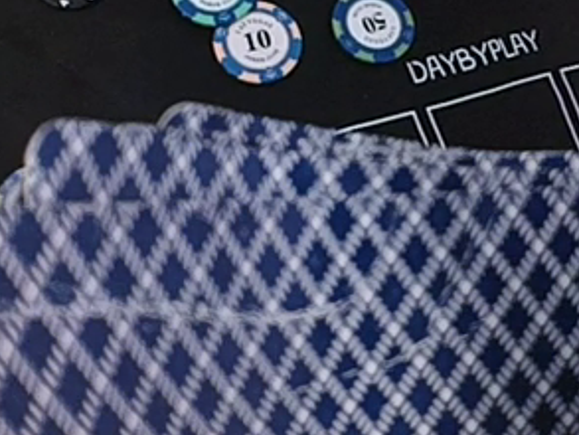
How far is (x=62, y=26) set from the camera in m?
0.275

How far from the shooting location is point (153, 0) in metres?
0.287

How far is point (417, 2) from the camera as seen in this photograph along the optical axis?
0.309 meters

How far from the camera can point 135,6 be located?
0.933 feet

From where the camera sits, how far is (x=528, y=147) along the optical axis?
0.300 meters

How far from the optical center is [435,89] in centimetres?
30.1

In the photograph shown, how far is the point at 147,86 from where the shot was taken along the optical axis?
0.278 meters

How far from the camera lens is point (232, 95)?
28.3cm
